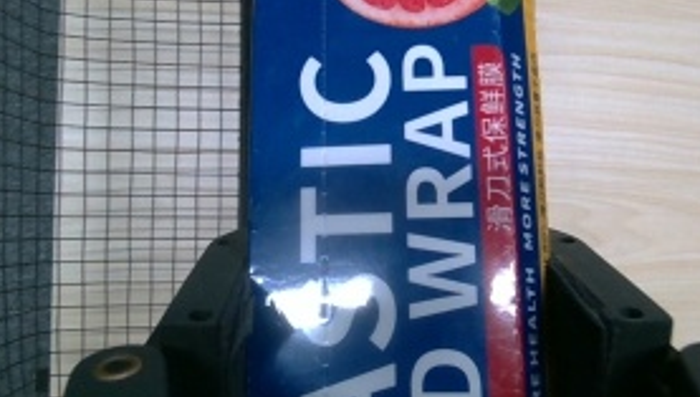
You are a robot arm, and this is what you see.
- In this image, which is closer: the point at (x=233, y=223) or the point at (x=347, y=178)? Tell me briefly.
- The point at (x=347, y=178), by the look of it.
- What is the depth value of the point at (x=471, y=269)? Tell me briefly.
- Close to 8.0 centimeters.
- What's the as-the-crow-flies distance from the point at (x=387, y=372) to the point at (x=347, y=178)? Answer in a sentence.
- I'd say 2.9 centimeters.
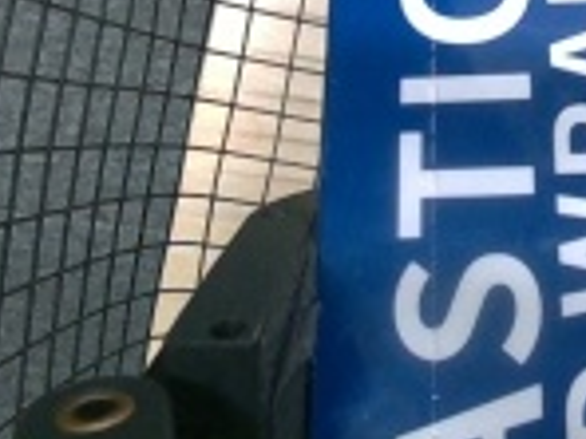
- In this image, which is closer: the point at (x=405, y=61) or the point at (x=263, y=17)? Tell me briefly.
- The point at (x=405, y=61), by the look of it.
- What is the depth value of the point at (x=405, y=128)? Tell me briefly.
- Close to 8.1 centimeters.
- What's the as-the-crow-flies distance from the point at (x=255, y=41) to the point at (x=449, y=175)? Answer in a sentence.
- I'd say 20.5 centimeters.
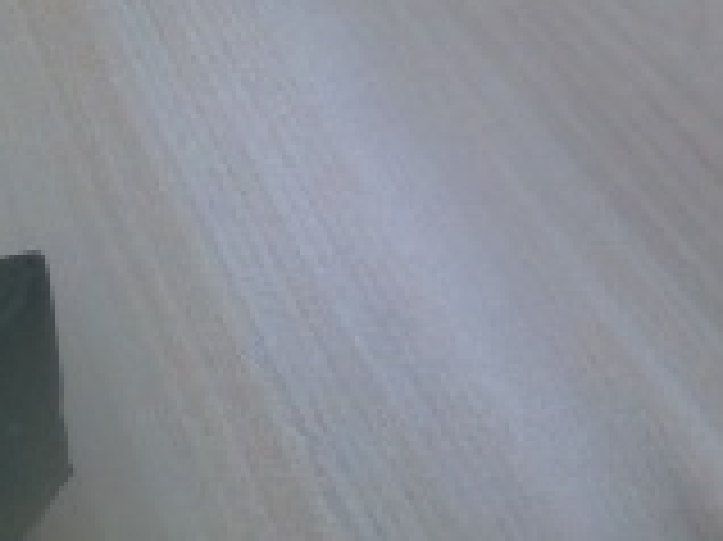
- What is the depth value of the point at (x=356, y=106)? Tell me briefly.
- Close to 17.2 centimeters.
- What's the as-the-crow-flies distance from the point at (x=306, y=147) to the point at (x=502, y=479)? Answer in a sentence.
- I'd say 6.4 centimeters.
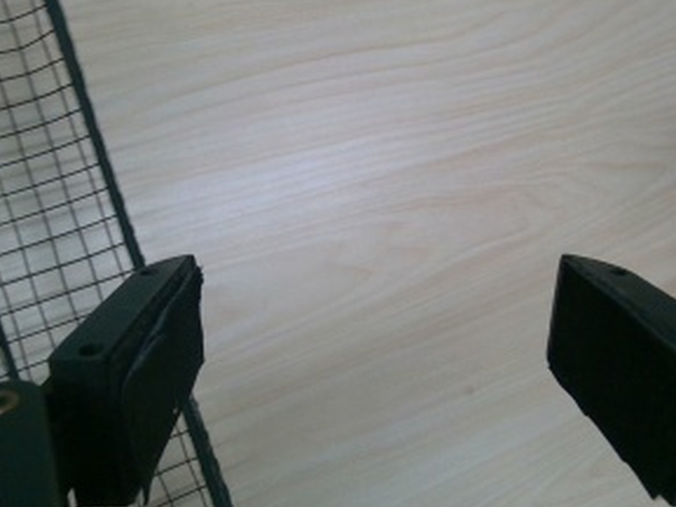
- What is the depth value of the point at (x=410, y=454)? Tell me briefly.
- Close to 29.3 centimeters.
- What's the as-the-crow-flies distance from the point at (x=387, y=323) to the point at (x=445, y=143)? Answer in a sentence.
- I'd say 12.0 centimeters.
